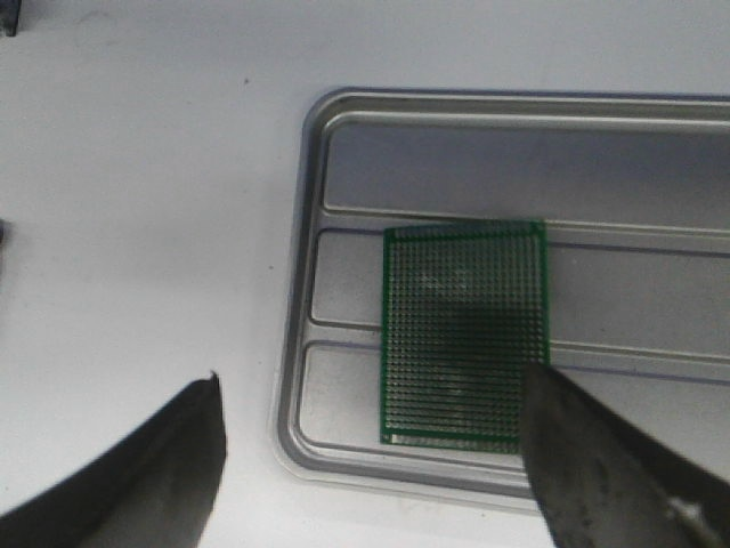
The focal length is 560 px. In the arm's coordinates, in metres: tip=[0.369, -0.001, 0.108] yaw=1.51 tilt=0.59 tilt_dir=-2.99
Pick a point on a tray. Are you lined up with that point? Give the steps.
Tray: pixel (624, 176)
Spot straight below the gripper: (410, 401)
Gap right in the picture ~ 0.083 m
Gap up in the picture ~ 0.082 m
Picture right, in the arm's axes = (cos(yaw), sin(yaw)) = (cos(1.51), sin(1.51)) = (0.061, 0.998)
Picture up, in the arm's axes = (-sin(yaw), cos(yaw)) = (-0.998, 0.061)
Move = gap right * picture right + gap up * picture up = 0.083 * (0.061, 0.998) + 0.082 * (-0.998, 0.061) = (-0.077, 0.088) m
Target = tip + move = (0.369, -0.001) + (-0.077, 0.088) = (0.292, 0.087) m
Distance to move = sqrt((-0.077)**2 + 0.088**2) = 0.117 m
Lined up (within 0.02 m)? 0.117 >= 0.02, so no
